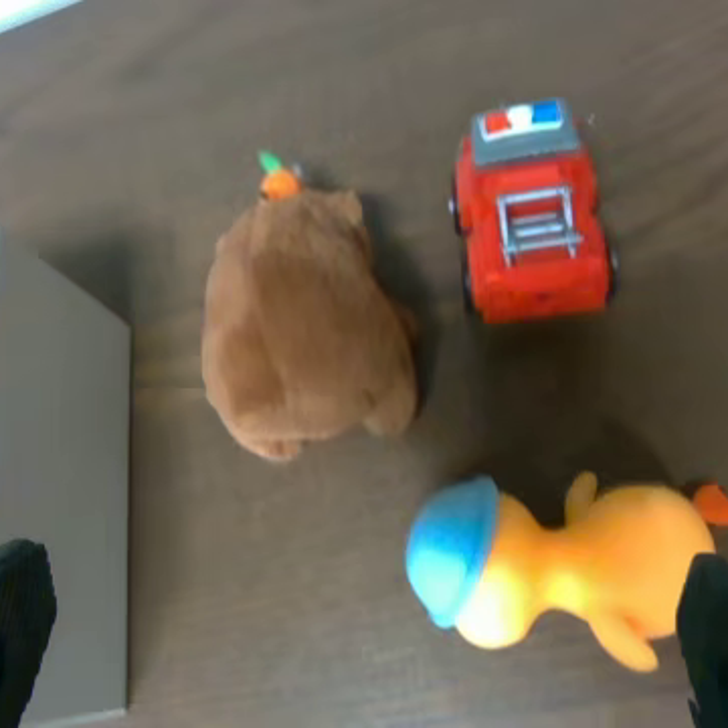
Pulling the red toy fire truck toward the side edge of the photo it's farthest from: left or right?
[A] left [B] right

[A]

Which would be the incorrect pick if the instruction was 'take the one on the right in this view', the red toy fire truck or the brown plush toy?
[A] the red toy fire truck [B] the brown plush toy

[B]

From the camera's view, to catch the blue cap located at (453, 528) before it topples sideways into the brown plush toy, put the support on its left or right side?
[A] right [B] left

[B]

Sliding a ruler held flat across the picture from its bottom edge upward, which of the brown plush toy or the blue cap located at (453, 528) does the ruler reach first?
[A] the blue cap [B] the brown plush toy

[A]

